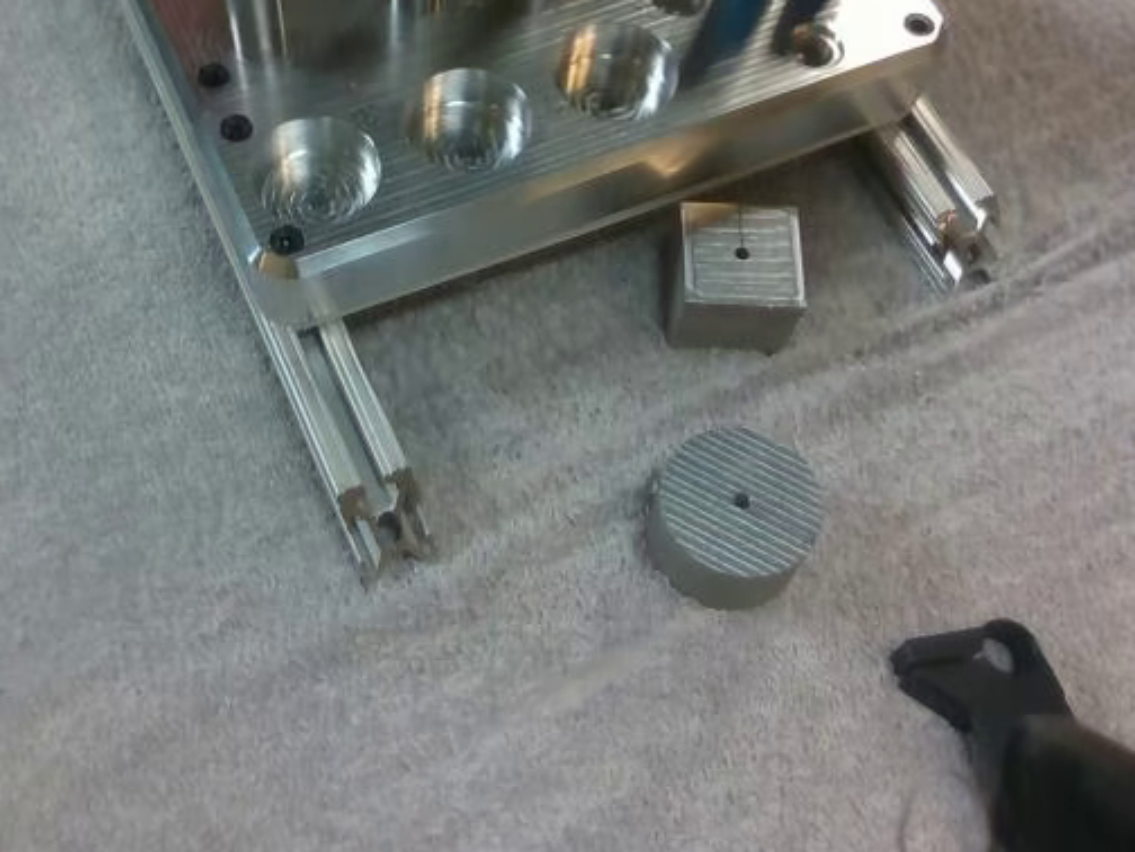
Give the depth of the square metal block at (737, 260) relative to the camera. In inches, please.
17.6
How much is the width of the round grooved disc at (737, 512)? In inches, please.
1.9
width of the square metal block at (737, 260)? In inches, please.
1.7
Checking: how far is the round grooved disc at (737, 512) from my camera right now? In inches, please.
16.1
